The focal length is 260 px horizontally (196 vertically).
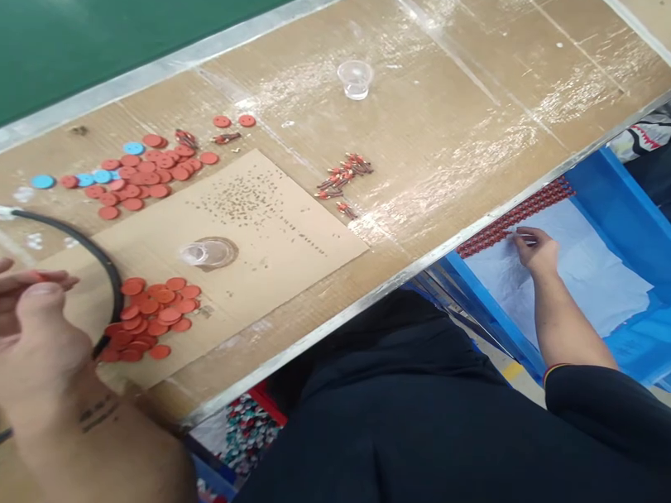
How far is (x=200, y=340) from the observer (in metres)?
0.318

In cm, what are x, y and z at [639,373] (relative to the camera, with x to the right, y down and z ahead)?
(55.2, 30.2, 38.5)

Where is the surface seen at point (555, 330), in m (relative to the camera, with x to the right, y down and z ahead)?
(0.320, 0.156, 0.329)

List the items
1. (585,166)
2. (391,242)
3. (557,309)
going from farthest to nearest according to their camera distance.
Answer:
(585,166), (557,309), (391,242)

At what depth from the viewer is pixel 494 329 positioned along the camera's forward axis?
403 millimetres

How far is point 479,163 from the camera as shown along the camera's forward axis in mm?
285

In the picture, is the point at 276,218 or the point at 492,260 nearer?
the point at 276,218

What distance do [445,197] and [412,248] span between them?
0.094 meters

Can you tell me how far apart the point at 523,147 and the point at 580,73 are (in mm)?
174

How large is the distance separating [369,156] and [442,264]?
0.838 ft

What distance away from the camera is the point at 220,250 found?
0.308 meters

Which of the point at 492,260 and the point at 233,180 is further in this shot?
the point at 492,260

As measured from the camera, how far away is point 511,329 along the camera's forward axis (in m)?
0.388

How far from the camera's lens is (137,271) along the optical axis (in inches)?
12.72

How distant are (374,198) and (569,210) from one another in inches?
20.10

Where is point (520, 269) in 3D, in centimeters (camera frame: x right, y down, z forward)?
(39.6, 5.5, 49.0)

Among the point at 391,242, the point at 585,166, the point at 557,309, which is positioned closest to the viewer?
the point at 391,242

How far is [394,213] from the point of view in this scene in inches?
11.66

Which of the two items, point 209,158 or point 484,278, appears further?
point 484,278

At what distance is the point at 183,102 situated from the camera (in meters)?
0.313

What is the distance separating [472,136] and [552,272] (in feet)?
1.128

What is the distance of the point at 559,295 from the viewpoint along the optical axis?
0.359m

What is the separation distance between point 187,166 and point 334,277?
0.224m
